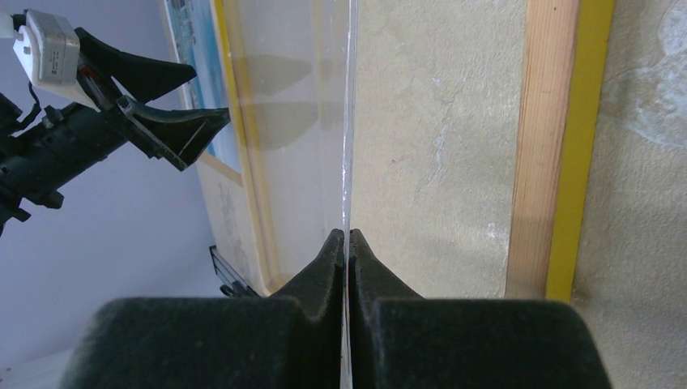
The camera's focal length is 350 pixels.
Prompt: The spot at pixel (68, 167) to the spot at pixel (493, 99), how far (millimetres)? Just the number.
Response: 392

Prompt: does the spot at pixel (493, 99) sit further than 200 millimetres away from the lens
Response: no

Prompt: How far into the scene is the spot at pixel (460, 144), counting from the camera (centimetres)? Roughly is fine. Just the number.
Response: 16

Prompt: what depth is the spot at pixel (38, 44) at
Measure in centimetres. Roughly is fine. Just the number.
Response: 26

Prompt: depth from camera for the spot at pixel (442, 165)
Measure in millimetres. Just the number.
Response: 168

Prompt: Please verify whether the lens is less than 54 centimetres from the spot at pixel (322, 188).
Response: yes

